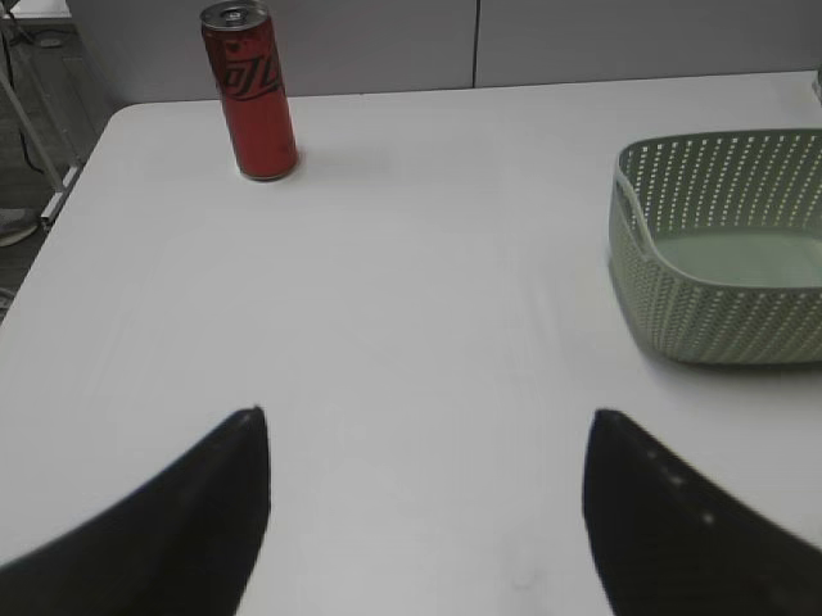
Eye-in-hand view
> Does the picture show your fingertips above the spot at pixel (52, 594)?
Yes.
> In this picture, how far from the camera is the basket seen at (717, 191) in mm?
It's about 487 millimeters away.
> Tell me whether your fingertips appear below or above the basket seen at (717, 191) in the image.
The fingertips appear below the basket seen at (717, 191) in the image.
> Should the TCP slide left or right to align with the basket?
The basket? right.
